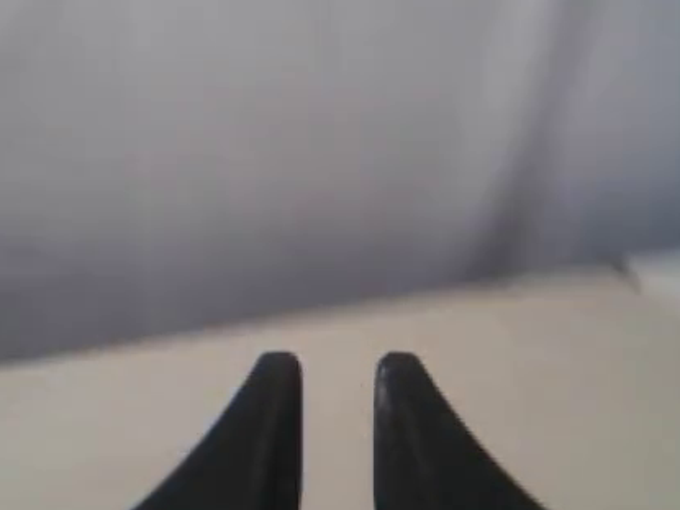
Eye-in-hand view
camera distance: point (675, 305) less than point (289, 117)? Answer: No.
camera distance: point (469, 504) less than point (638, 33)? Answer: Yes.
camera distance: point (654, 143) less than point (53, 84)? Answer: No.
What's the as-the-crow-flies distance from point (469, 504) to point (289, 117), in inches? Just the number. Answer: 31.7
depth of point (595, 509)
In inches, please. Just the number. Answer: 24.4
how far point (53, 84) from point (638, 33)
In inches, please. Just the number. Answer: 28.5
